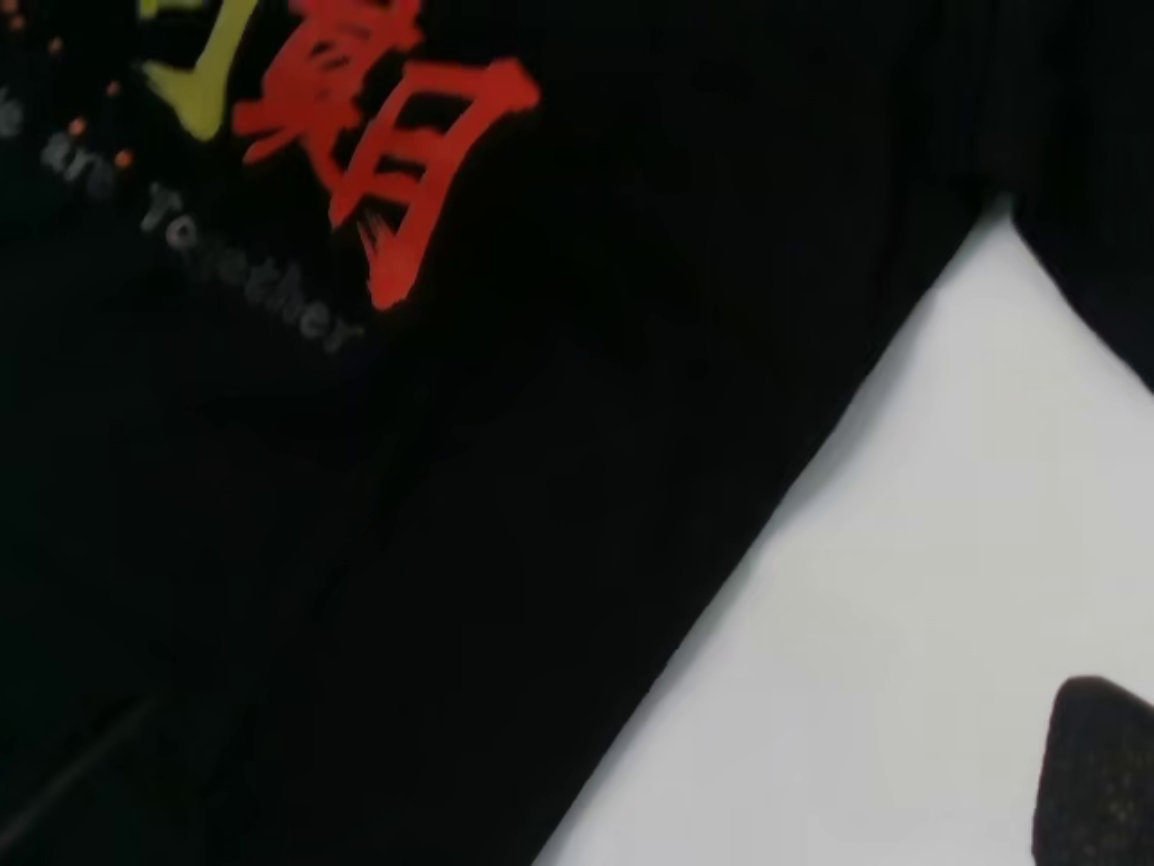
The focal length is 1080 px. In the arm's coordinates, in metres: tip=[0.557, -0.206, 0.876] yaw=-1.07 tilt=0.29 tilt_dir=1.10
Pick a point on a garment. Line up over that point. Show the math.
Garment: at (402, 428)
Going straight down, the gripper lands at: (693, 472)
Offset right in the image ≈ -0.075 m
Offset up in the image ≈ 0.010 m
Image right, in the arm's axes = (cos(yaw), sin(yaw)) = (cos(-1.07), sin(-1.07)) = (0.480, -0.877)
Image up, in the arm's axes = (-sin(yaw), cos(yaw)) = (0.877, 0.480)
Move = offset right × image right + offset up × image up = -0.075 × (0.480, -0.877) + 0.010 × (0.877, 0.480) = (-0.027, 0.071) m
Goal = tip + move = (0.557, -0.206) + (-0.027, 0.071) = (0.530, -0.135) m
Distance to move = √((-0.027)² + 0.071²) = 0.076 m
Already lined up (within 0.02 m)? 0.076 ≥ 0.02, so no
